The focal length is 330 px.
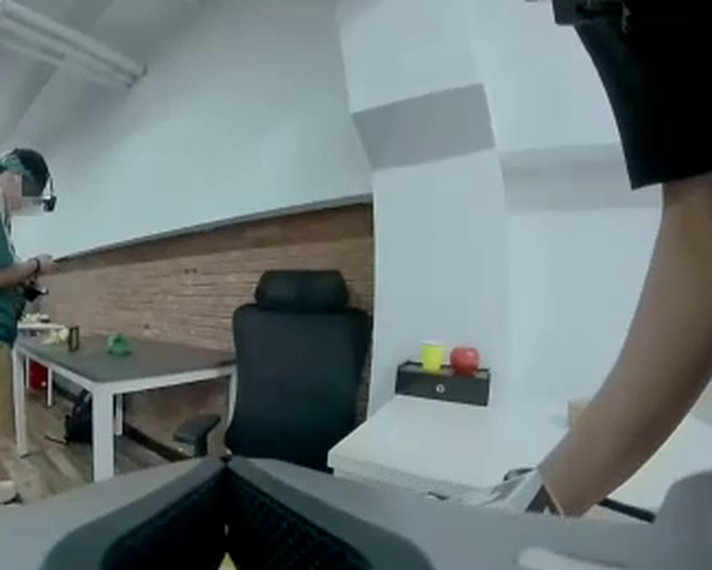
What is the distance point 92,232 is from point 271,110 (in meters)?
1.677

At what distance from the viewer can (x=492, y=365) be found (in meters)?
1.040

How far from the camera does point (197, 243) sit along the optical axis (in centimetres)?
159.2

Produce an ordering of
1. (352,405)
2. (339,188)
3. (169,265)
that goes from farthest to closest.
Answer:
(169,265)
(339,188)
(352,405)

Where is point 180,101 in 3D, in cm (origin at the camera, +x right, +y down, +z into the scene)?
(-92.0, -109.0, 158.4)

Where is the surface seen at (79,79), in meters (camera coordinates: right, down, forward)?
(-2.351, -2.036, 2.074)

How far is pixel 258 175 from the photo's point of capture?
4.622 feet

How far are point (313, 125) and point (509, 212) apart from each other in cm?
80.4

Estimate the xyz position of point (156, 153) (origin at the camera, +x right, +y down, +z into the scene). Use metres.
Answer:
(-1.126, -0.819, 1.655)

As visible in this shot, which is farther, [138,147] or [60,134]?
[60,134]

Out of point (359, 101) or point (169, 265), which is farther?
point (169, 265)

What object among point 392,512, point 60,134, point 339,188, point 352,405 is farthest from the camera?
point 60,134

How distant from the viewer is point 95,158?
1909mm

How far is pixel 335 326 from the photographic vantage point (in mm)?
1064

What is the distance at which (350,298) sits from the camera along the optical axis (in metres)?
1.300

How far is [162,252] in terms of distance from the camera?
1.683 metres

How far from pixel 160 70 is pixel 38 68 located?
2370mm

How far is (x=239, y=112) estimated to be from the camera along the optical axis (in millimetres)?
1443

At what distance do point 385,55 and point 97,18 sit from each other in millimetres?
2865

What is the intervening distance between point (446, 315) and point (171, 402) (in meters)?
1.407

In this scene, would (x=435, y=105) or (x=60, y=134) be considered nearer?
(x=435, y=105)

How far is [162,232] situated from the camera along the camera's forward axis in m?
1.623

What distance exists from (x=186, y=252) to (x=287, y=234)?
0.635 meters
